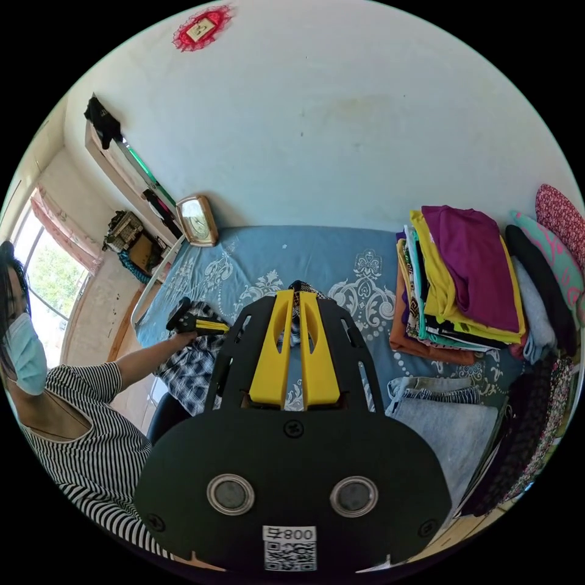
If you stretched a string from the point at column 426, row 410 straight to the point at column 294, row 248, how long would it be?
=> 84.7 centimeters
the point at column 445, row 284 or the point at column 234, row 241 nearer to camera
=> the point at column 445, row 284
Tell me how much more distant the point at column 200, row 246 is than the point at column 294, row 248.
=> 41.7 centimeters
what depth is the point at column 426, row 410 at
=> 24.7 centimeters
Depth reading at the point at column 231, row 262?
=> 102.2 centimeters
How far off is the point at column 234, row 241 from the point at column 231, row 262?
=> 20.3 centimeters
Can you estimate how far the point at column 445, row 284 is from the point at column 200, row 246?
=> 156.1 centimeters
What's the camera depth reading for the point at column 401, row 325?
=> 46.6 centimeters
